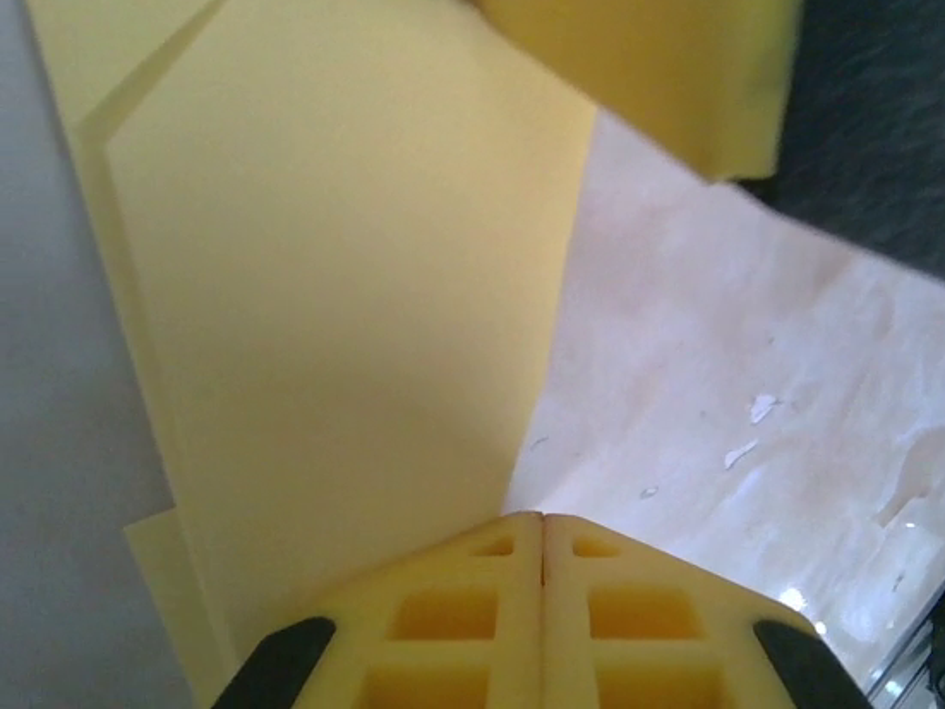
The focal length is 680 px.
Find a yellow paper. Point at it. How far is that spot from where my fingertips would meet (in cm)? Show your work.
Where the fingertips would meet: pixel (543, 549), depth ~ 9.4 cm
Yellow paper: pixel (349, 172), depth ~ 7.1 cm
Forward = object depth - fingertip depth = 7.1 - 9.4 = -2.3 cm
Right of the fingertips ~ -2.1 cm
Down from the fingertips ~ -4.8 cm
Straight-line distance = sqrt(forward**2 + right**2 + down**2) = sqrt((-2.3)**2 + (-2.1)**2 + (-4.8)**2) = 5.7 cm
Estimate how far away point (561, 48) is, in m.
0.064
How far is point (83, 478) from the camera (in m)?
0.064
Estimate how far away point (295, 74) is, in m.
0.066
